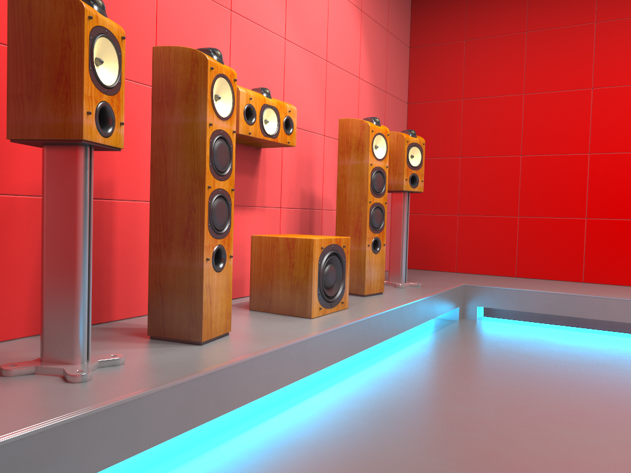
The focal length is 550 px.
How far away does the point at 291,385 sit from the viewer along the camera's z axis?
2.28m

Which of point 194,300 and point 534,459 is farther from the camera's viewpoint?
point 194,300

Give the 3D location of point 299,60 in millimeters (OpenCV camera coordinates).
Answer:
(-101, -1086, 3373)

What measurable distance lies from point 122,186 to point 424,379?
1.54 meters

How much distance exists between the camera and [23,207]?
1.90 metres

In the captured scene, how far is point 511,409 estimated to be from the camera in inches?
81.5

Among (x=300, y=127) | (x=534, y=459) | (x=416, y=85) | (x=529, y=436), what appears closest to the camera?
(x=534, y=459)

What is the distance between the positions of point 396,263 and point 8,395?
8.94ft

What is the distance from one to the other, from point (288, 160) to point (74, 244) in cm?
193

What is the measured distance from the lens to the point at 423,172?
370 cm

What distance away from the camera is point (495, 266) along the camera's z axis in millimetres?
4586

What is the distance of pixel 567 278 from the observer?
170 inches

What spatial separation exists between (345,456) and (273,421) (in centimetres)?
34

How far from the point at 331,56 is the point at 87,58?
2496 mm

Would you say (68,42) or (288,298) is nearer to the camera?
(68,42)

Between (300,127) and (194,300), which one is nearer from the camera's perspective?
(194,300)

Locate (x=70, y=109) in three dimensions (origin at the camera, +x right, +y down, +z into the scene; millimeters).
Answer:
(-643, -333, 1436)

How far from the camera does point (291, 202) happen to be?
11.0ft

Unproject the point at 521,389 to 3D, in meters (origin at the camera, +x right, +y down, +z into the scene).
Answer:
(0.87, 0.65, 2.32)

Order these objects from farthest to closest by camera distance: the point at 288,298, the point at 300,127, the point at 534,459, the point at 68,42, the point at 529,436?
the point at 300,127 → the point at 288,298 → the point at 529,436 → the point at 534,459 → the point at 68,42

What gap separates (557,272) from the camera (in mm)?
4341

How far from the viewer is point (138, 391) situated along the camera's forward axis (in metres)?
1.39

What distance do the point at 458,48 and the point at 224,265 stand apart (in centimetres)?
357
